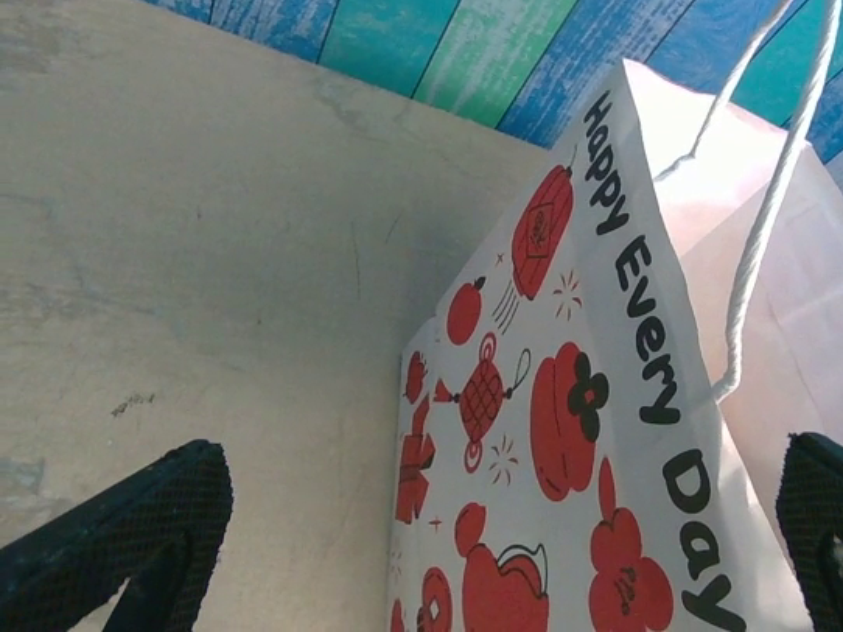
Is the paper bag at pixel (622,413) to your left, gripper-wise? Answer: No.
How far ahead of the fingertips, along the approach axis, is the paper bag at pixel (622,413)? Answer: About 7.7 centimeters.
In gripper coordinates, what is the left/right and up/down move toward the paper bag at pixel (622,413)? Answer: Right by 3.7 centimeters; down by 5.6 centimeters.
